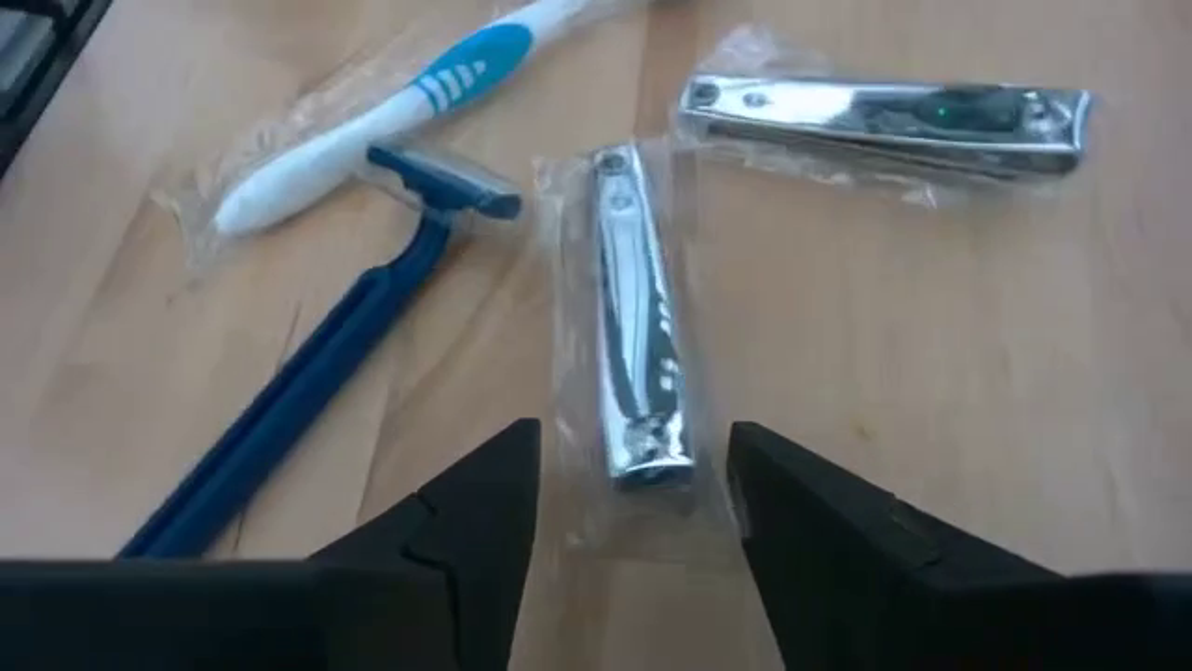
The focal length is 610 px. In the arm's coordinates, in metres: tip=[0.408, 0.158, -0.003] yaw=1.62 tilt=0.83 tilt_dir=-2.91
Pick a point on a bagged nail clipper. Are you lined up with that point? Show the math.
Bagged nail clipper: at (630, 319)
Spot straight below the gripper: (650, 441)
Offset right in the picture ≈ -0.003 m
Offset up in the picture ≈ 0.023 m
Picture right, in the arm's axes = (cos(yaw), sin(yaw)) = (cos(1.62), sin(1.62)) = (-0.049, 0.999)
Picture up, in the arm's axes = (-sin(yaw), cos(yaw)) = (-0.999, -0.049)
Move = offset right * picture right + offset up * picture up = -0.003 * (-0.049, 0.999) + 0.023 * (-0.999, -0.049) = (-0.023, -0.004) m
New position = tip + move = (0.408, 0.158) + (-0.023, -0.004) = (0.385, 0.154) m
Distance to move = sqrt((-0.023)^2 + (-0.004)^2) = 0.023 m
Lined up (within 0.02 m)? 0.023 >= 0.02, so no
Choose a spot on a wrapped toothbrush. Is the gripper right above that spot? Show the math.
Wrapped toothbrush: at (382, 112)
Spot straight below the gripper: (650, 441)
Offset right in the picture ≈ -0.064 m
Offset up in the picture ≈ 0.087 m
Picture right, in the arm's axes = (cos(yaw), sin(yaw)) = (cos(1.62), sin(1.62)) = (-0.049, 0.999)
Picture up, in the arm's axes = (-sin(yaw), cos(yaw)) = (-0.999, -0.049)
Move = offset right * picture right + offset up * picture up = -0.064 * (-0.049, 0.999) + 0.087 * (-0.999, -0.049) = (-0.084, -0.068) m
New position = tip + move = (0.408, 0.158) + (-0.084, -0.068) = (0.324, 0.090) m
Distance to move = sqrt((-0.084)^2 + (-0.068)^2) = 0.108 m
Lined up (within 0.02 m)? 0.108 >= 0.02, so no
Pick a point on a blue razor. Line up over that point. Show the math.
Blue razor: at (306, 381)
Spot straight below the gripper: (650, 441)
Offset right in the picture ≈ -0.071 m
Offset up in the picture ≈ 0.017 m
Picture right, in the arm's axes = (cos(yaw), sin(yaw)) = (cos(1.62), sin(1.62)) = (-0.049, 0.999)
Picture up, in the arm's axes = (-sin(yaw), cos(yaw)) = (-0.999, -0.049)
Move = offset right * picture right + offset up * picture up = -0.071 * (-0.049, 0.999) + 0.017 * (-0.999, -0.049) = (-0.014, -0.072) m
New position = tip + move = (0.408, 0.158) + (-0.014, -0.072) = (0.394, 0.086) m
Distance to move = sqrt((-0.014)^2 + (-0.072)^2) = 0.073 m
Lined up before the move (within 0.02 m)? 0.073 >= 0.02, so no
